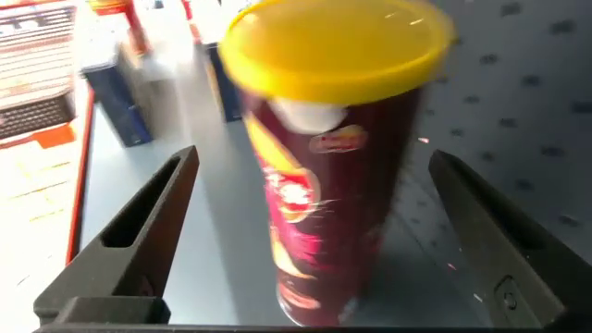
1. Find out if point x=559, y=33 is farther than 0.06 m from the camera
Reply YES or NO.
YES
2. Tell me the distance between point x=559, y=33 and point x=314, y=224. Report lengths in meters. Roughly is fine.
I'd say 0.14 m.
3. Under 0.41 m from the camera, point x=507, y=161? Reply YES or NO.
YES
4. How far away from the viewer does point x=422, y=193 sit, in meters? Roughly is fine.
Close to 0.26 m.
5. how far away is point x=314, y=224 from the camera in this shot
Report lengths in meters. Roughly is fine.
Somewhere near 0.14 m.
6. Find the depth of point x=376, y=149. Report lengths in meters. Roughly is fine.
The depth is 0.11 m.
